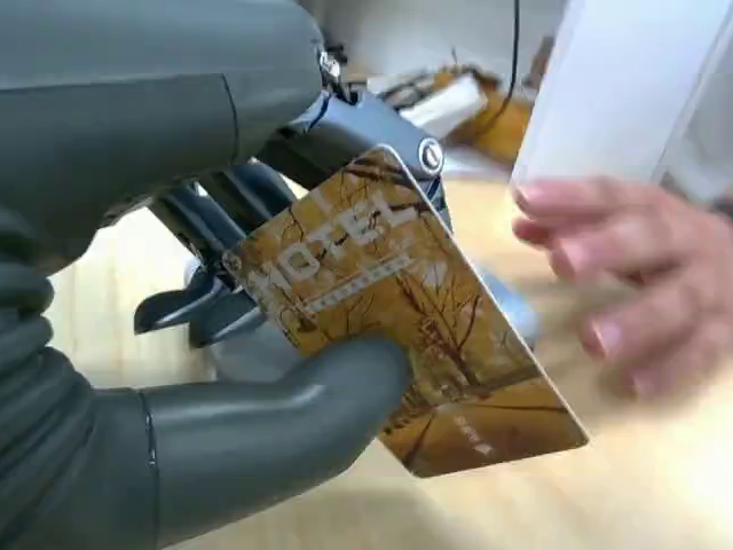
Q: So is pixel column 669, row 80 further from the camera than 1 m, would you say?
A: no
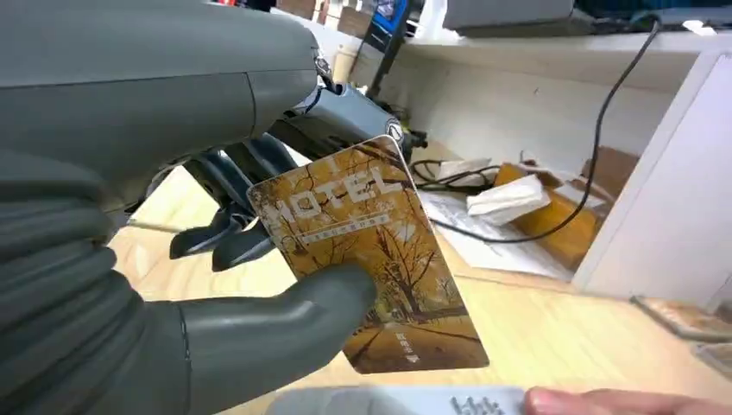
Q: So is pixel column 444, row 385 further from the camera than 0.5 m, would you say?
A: no
